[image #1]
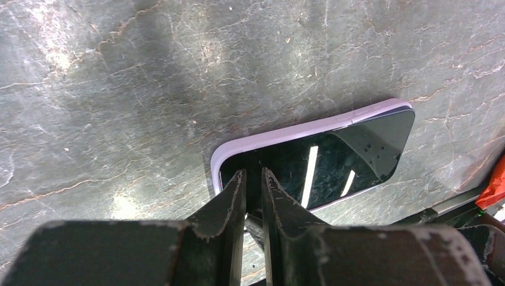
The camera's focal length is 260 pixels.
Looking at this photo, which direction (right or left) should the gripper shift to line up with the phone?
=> Right.
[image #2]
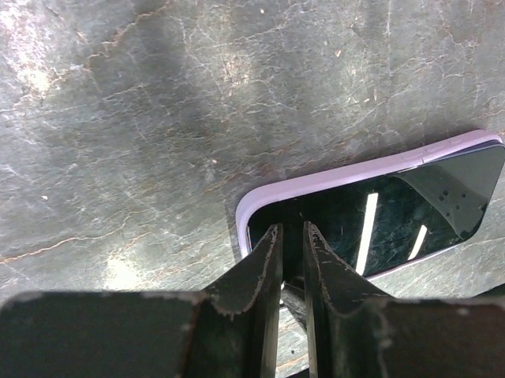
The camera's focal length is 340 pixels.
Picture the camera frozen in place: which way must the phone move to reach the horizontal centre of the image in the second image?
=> Left.
